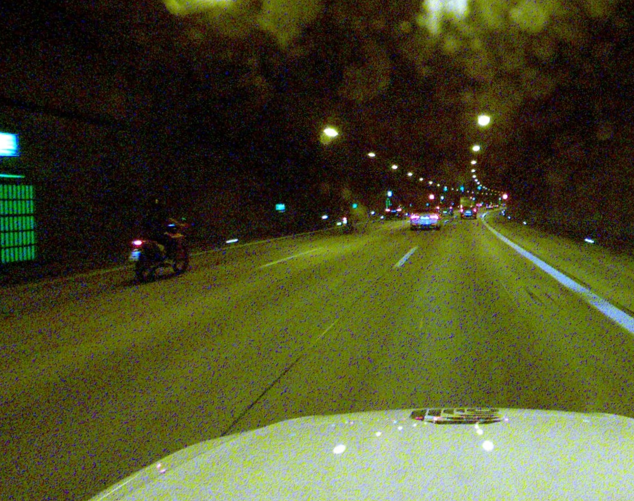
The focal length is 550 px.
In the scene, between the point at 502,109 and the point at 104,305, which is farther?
the point at 502,109

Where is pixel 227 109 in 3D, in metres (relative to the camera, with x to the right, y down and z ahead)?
(-3.37, -5.58, 22.83)

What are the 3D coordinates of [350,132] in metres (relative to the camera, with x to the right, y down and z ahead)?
(1.66, -5.43, 25.38)

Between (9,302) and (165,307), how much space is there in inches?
119

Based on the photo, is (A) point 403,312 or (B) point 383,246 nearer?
(A) point 403,312

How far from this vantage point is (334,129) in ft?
77.7

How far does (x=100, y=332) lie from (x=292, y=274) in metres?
5.46

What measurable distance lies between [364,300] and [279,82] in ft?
50.3

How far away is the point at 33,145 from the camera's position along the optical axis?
49.7 feet

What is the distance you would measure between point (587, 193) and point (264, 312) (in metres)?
18.9

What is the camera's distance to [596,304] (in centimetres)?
749

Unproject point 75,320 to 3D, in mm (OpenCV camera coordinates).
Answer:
(-3188, 904, 8691)

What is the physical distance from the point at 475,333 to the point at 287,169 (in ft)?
94.5

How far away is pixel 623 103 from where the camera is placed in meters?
16.3

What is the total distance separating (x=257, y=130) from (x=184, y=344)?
18840 millimetres

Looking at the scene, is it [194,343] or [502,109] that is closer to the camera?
[194,343]

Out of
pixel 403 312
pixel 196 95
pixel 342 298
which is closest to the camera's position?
pixel 403 312

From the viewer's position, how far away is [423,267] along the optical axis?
1316cm

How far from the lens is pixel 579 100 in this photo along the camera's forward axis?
754 inches

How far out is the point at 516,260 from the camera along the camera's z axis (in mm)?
13787

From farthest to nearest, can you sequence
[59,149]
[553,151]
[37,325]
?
[553,151] > [59,149] > [37,325]

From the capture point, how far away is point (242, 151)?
27708 mm

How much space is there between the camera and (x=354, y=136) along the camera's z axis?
87.8 feet
